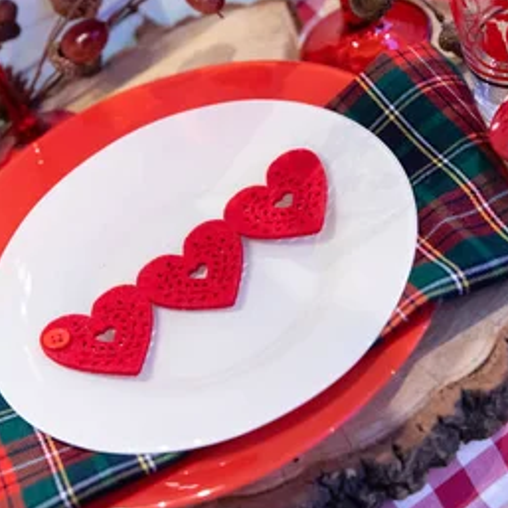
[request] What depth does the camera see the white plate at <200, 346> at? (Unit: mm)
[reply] Somewhere near 920 millimetres.
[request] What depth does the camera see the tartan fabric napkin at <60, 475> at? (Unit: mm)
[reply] Somewhere near 879 millimetres.
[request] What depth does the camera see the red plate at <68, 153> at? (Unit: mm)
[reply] Somewhere near 1050 millimetres.
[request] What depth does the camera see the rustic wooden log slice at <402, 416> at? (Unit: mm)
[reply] Somewhere near 898 millimetres.
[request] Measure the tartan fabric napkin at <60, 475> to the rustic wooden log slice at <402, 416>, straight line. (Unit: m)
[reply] The distance is about 0.178 metres.
